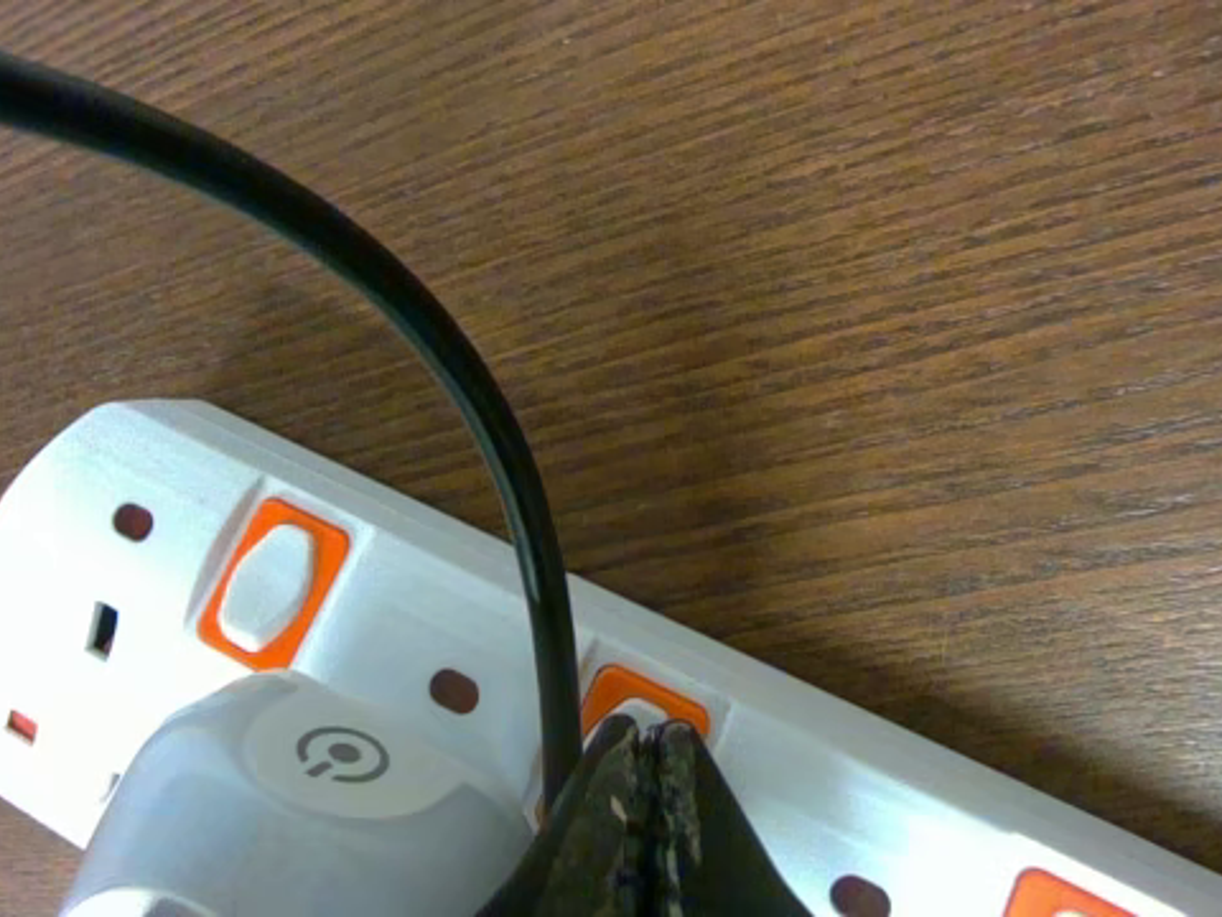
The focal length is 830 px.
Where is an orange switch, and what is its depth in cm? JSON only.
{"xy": [288, 559], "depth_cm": 11.2}
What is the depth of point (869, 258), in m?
0.111
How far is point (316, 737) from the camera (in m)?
0.087
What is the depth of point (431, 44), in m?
0.125
